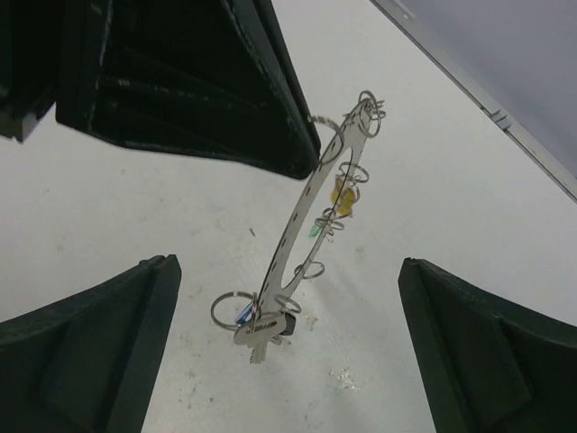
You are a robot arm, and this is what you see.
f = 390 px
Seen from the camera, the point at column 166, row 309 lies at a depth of 14 centimeters.
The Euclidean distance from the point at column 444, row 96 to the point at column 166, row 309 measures 52 centimeters.
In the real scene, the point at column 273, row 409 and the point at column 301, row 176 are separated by 32 centimeters, point to point.
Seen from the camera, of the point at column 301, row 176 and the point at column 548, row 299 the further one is the point at column 548, row 299.
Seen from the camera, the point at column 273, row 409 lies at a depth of 39 centimeters.
